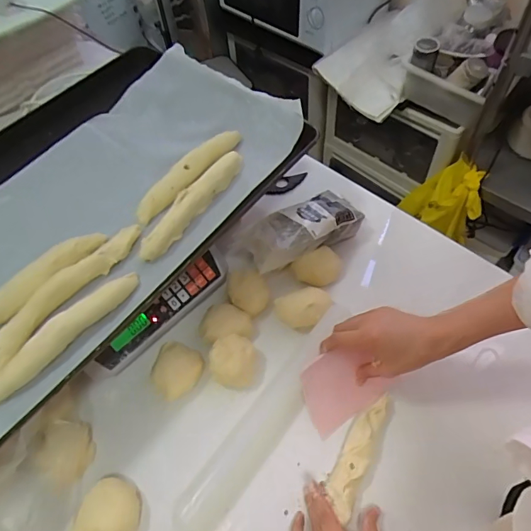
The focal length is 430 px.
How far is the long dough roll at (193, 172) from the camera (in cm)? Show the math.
Edge pixels: (137, 218), (236, 131)
Physical span ≈ 18.4 cm
Span in pixels = √((236 − 137)² + (218 − 131)²) = 132 px
Depth = focal length × physical span ÷ span in pixels = 430 × 18.4 ÷ 132 = 59.9 cm
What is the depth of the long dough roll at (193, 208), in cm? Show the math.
Edge pixels: (238, 153), (140, 258)
Physical span ≈ 19.3 cm
Span in pixels = √((238 − 140)² + (258 − 153)²) = 144 px
Depth = focal length × physical span ÷ span in pixels = 430 × 19.3 ÷ 144 = 57.6 cm
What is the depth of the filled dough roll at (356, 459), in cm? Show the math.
Edge pixels: (386, 395), (339, 520)
Physical span ≈ 15.3 cm
Span in pixels = √((386 − 339)² + (520 − 395)²) = 134 px
Depth = focal length × physical span ÷ span in pixels = 430 × 15.3 ÷ 134 = 49.1 cm
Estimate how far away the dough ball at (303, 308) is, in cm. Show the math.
Edge pixels: (274, 304), (331, 304)
Physical span ≈ 7.9 cm
Span in pixels = 331 − 274 = 57 px
Depth = focal length × physical span ÷ span in pixels = 430 × 7.9 ÷ 57 = 59.6 cm
